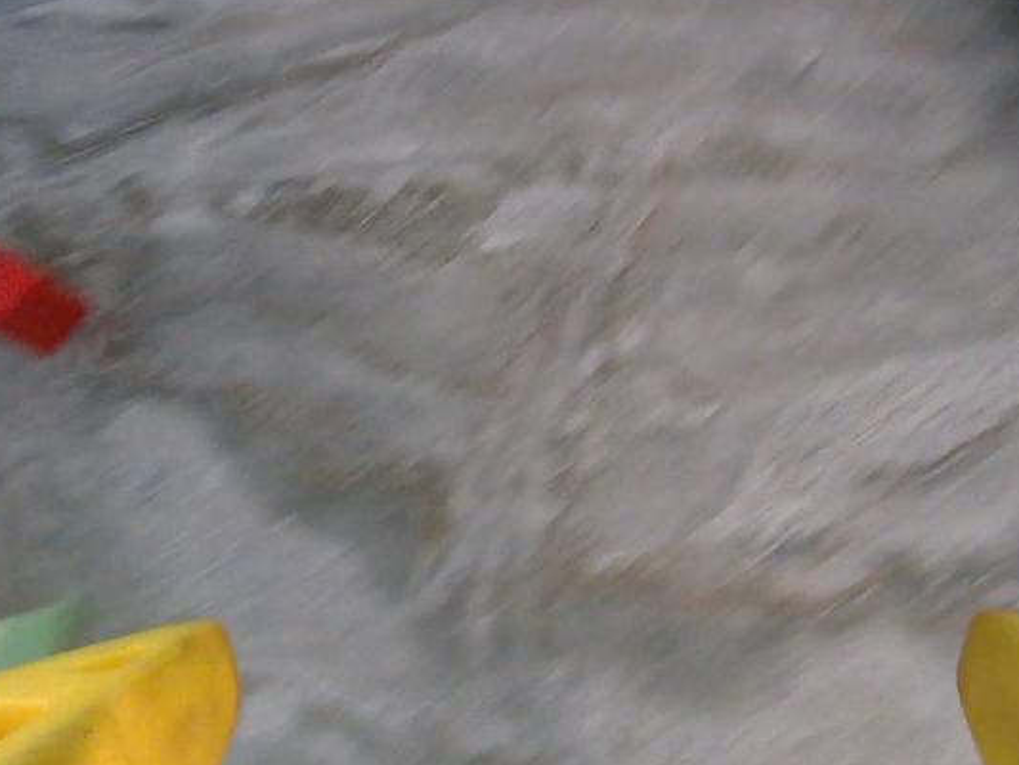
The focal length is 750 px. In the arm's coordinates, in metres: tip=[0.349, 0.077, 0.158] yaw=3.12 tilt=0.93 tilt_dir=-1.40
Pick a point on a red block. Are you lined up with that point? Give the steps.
Red block: at (29, 308)
Spot straight below the gripper: (722, 704)
Gap right in the picture ~ -0.280 m
Gap up in the picture ~ 0.163 m
Picture right, in the arm's axes = (cos(yaw), sin(yaw)) = (cos(3.12), sin(3.12)) = (-1.000, 0.022)
Picture up, in the arm's axes = (-sin(yaw), cos(yaw)) = (-0.022, -1.000)
Move = gap right * picture right + gap up * picture up = -0.280 * (-1.000, 0.022) + 0.163 * (-0.022, -1.000) = (0.276, -0.169) m
Goal = tip + move = (0.349, 0.077) + (0.276, -0.169) = (0.625, -0.092) m
Length of the move = sqrt(0.276**2 + (-0.169)**2) = 0.324 m
Lined up (within 0.02 m)? 0.324 >= 0.02, so no
